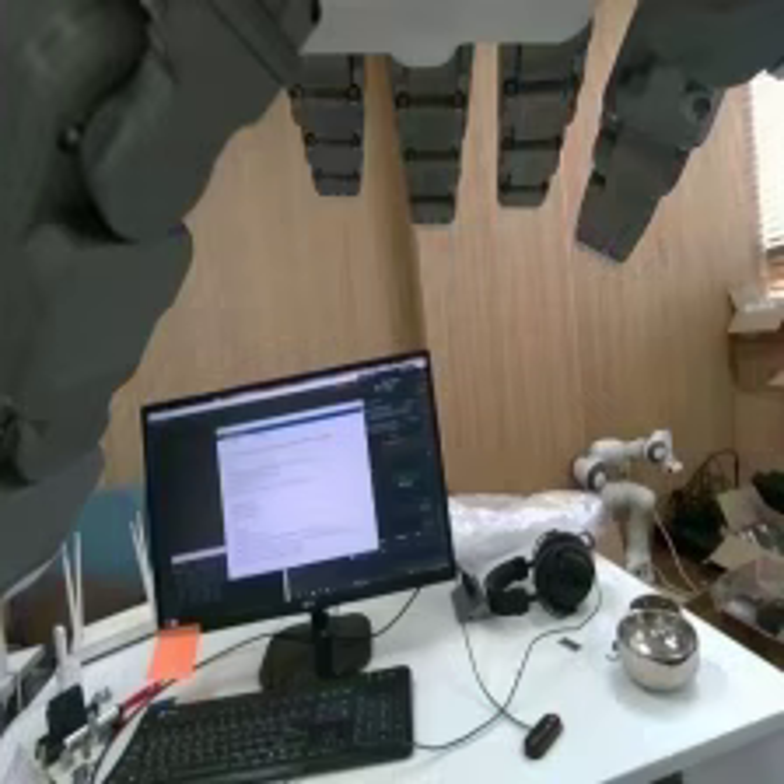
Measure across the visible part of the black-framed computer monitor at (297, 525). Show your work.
True span ~ 53.9 cm
Opposite edges: (153, 543), (445, 507)
Apparent span = sqrt((445 - 153)**2 + (543 - 507)**2) = 294 px
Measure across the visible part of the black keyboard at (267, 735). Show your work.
True span ~ 43.6 cm
Opposite edges: (124, 757), (411, 713)
Apparent span = sqrt((411 - 124)**2 + (757 - 713)**2) = 290 px
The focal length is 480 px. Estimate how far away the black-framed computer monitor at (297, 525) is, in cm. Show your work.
Distance = focal length * true span / apparent span = 480 * 53.9 / 294 = 88.0 cm
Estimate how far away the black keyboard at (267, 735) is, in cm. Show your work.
Distance = focal length * true span / apparent span = 480 * 43.6 / 290 = 72.2 cm
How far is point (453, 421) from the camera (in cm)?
256.1
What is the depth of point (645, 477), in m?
2.92
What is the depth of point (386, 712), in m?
0.71
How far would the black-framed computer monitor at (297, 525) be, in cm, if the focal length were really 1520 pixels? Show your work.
Distance = focal length * true span / apparent span = 1520 * 53.9 / 294 = 278.7 cm
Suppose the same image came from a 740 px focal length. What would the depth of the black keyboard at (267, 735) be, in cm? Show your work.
Distance = focal length * true span / apparent span = 740 * 43.6 / 290 = 111.3 cm
